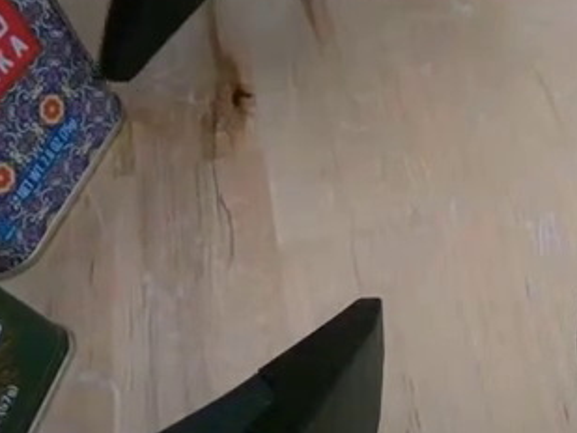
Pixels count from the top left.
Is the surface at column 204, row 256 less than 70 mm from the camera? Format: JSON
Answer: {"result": false}
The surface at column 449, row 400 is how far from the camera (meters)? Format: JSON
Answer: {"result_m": 0.138}
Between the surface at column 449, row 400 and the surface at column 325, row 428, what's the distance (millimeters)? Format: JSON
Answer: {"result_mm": 79}
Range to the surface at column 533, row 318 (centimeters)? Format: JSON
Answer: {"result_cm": 14.4}
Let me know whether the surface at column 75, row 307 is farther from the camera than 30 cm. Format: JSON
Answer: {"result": false}
